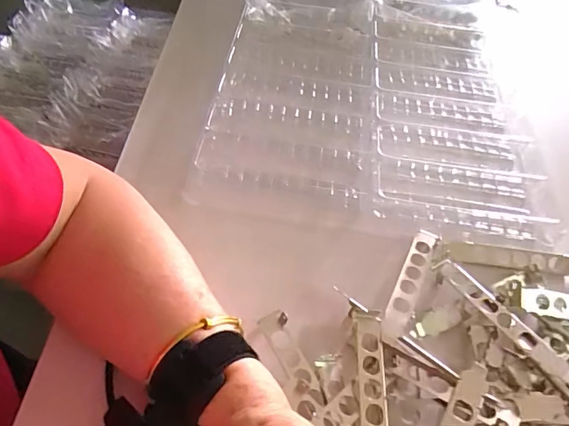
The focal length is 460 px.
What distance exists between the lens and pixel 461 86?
54.7 cm

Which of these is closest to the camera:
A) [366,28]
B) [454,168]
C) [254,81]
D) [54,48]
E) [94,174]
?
[94,174]

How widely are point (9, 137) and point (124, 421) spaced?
184 mm

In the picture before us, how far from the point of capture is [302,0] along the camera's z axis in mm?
588

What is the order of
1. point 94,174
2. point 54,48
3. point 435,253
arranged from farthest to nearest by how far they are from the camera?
1. point 54,48
2. point 435,253
3. point 94,174

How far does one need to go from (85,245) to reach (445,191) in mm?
329

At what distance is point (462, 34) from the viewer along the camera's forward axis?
1.960 ft

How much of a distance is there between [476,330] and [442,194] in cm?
14.2

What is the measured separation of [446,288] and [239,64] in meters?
0.337

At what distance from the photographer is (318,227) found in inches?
16.34

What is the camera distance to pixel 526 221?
0.443 meters

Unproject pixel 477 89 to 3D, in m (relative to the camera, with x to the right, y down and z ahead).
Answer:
(0.234, -0.150, 0.553)

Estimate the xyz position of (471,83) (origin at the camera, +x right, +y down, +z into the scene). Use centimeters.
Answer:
(22.3, -15.5, 54.4)

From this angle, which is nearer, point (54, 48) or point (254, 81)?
point (254, 81)

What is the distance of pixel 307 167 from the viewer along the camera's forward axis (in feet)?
1.543

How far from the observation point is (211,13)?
73.3 cm

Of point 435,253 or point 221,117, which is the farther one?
point 221,117

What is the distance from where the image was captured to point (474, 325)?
1.194ft

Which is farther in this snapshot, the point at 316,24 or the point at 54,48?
the point at 54,48

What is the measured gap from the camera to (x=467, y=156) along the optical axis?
19.35 inches

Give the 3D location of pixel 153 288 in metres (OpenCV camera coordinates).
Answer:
(-0.079, 0.045, 0.282)

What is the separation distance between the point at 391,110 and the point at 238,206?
22.6cm

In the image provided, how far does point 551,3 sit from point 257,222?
3.023 feet
